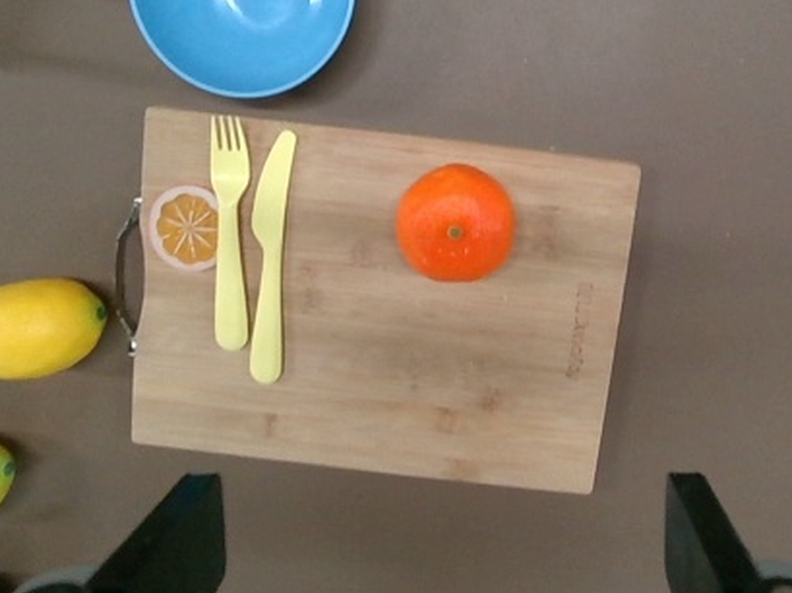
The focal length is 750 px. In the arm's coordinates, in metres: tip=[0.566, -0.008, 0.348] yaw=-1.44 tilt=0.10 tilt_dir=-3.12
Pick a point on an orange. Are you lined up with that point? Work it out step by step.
Orange: pixel (456, 221)
Going straight down, the gripper lands at: (482, 221)
Offset right in the picture ≈ -0.015 m
Offset up in the picture ≈ 0.000 m
Picture right, in the arm's axes = (cos(yaw), sin(yaw)) = (cos(-1.44), sin(-1.44)) = (0.130, -0.991)
Picture up, in the arm's axes = (-sin(yaw), cos(yaw)) = (0.991, 0.130)
Move = offset right × picture right + offset up × picture up = -0.015 × (0.130, -0.991) + 0.000 × (0.991, 0.130) = (-0.002, 0.015) m
Target = tip + move = (0.566, -0.008) + (-0.002, 0.015) = (0.564, 0.007) m
Distance to move = √((-0.002)² + 0.015²) = 0.015 m
Lined up (within 0.02 m)? 0.015 < 0.02, so yes
